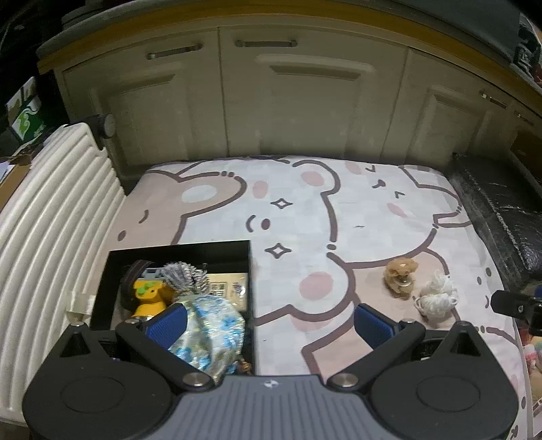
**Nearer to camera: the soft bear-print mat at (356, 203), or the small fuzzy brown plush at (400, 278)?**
the small fuzzy brown plush

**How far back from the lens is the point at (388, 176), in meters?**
0.49m

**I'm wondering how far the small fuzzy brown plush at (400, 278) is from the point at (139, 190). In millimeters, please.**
488mm

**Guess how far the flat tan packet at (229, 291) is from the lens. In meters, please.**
0.29m

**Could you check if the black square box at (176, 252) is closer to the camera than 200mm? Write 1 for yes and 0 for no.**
0

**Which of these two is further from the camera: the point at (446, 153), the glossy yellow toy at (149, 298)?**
the point at (446, 153)

